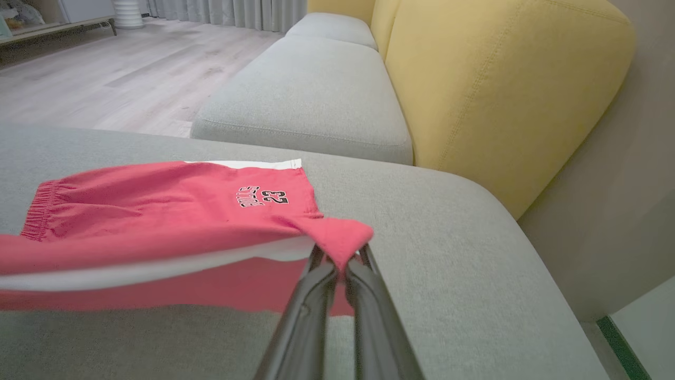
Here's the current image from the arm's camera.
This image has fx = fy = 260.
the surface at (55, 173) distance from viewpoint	333 mm
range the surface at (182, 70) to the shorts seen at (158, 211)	1965 mm
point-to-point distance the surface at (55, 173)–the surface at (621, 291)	1128 mm
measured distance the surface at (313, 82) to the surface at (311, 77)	39 mm
